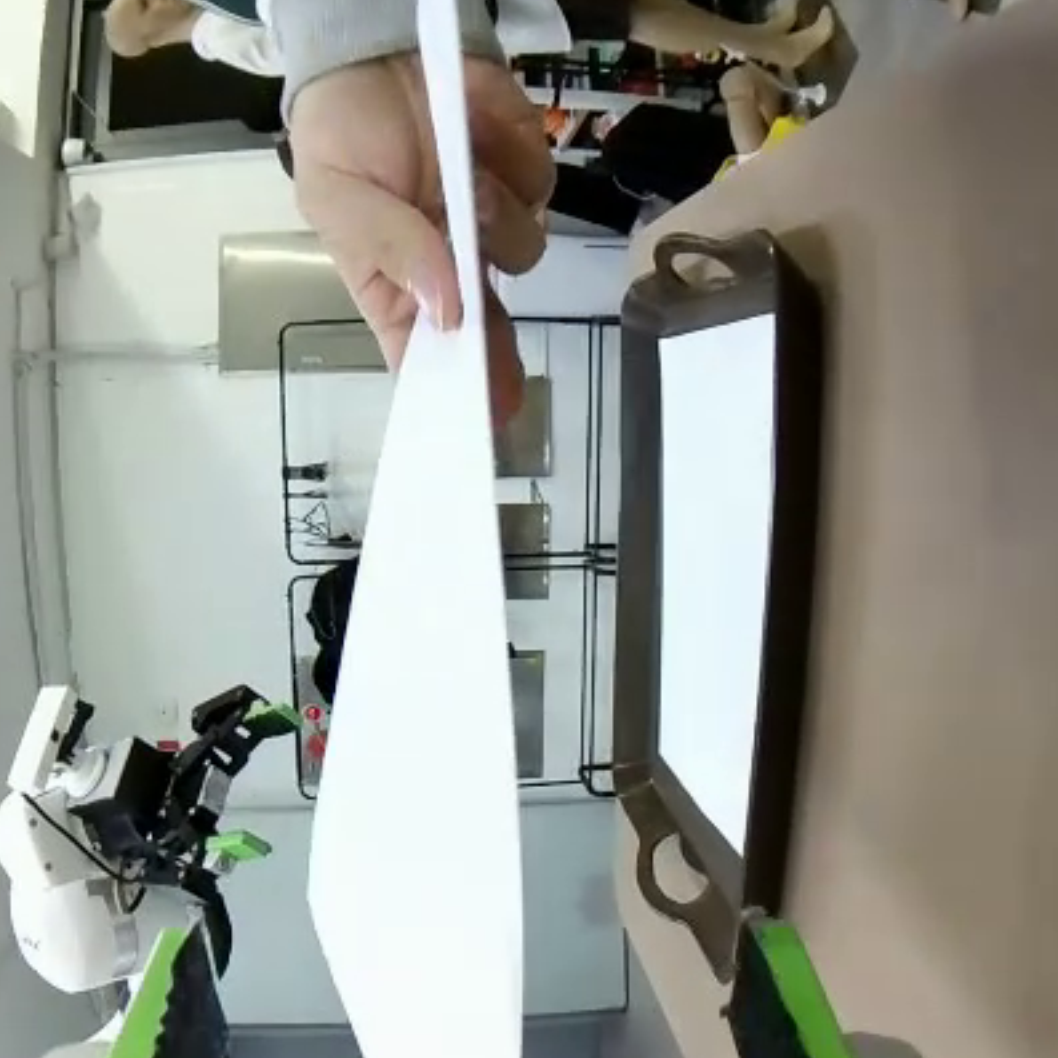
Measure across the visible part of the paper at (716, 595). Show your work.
True size ≈ 29.8 cm
Opposite edges: (716, 329), (716, 824)
Size in the image = 824 - 329 = 495 px
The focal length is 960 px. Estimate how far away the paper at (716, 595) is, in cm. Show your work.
Distance from the camera = focal length × true size / size in the image = 960 × 29.8 / 495 = 57.8 cm
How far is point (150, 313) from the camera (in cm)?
400.6
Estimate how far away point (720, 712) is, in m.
0.557
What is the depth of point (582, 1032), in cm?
511.9
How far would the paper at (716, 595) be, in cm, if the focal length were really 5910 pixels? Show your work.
Distance from the camera = focal length × true size / size in the image = 5910 × 29.8 / 495 = 355.8 cm
